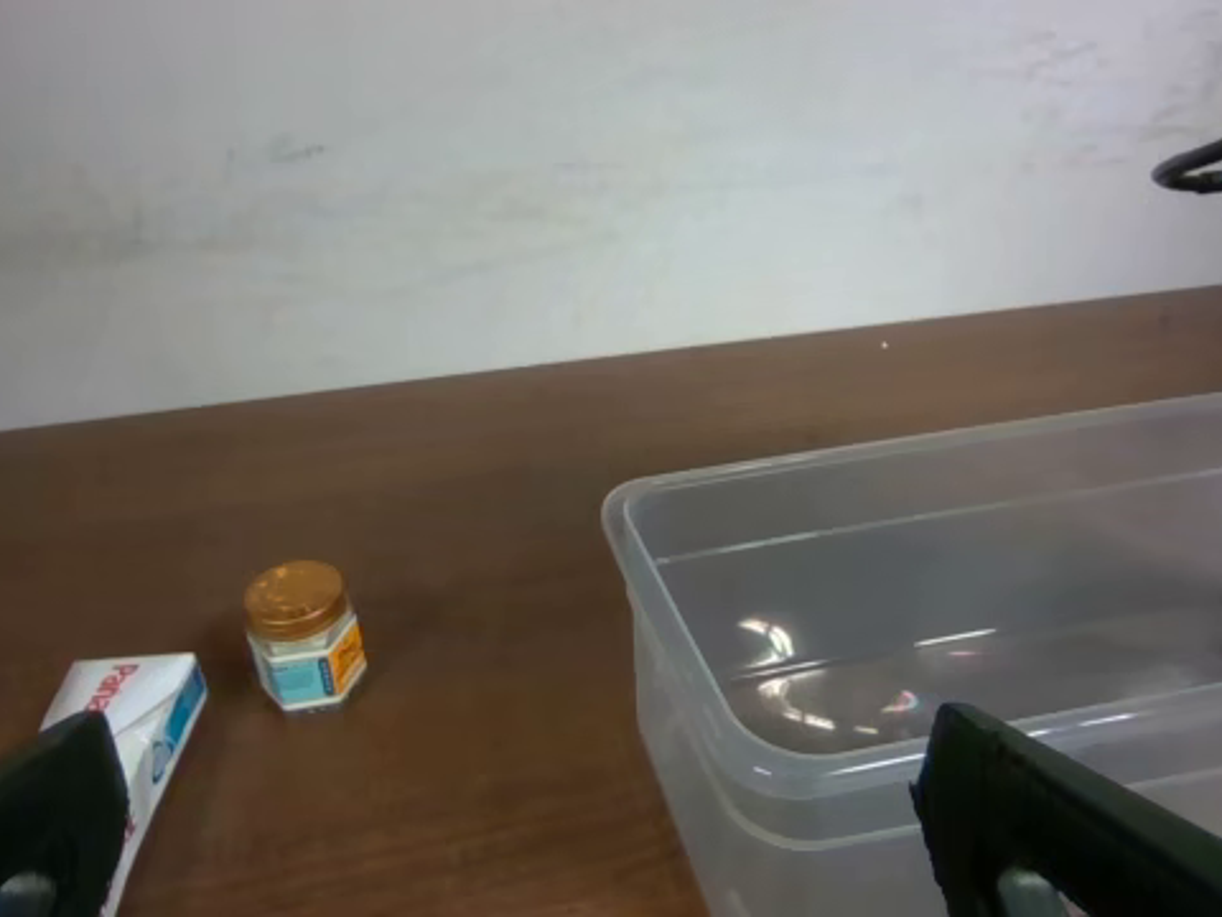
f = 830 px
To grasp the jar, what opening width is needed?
4.0 cm
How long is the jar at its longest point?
5.9 cm
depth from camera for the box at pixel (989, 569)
32.9 cm
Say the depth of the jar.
31.8 cm
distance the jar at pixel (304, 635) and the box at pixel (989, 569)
27.2 cm
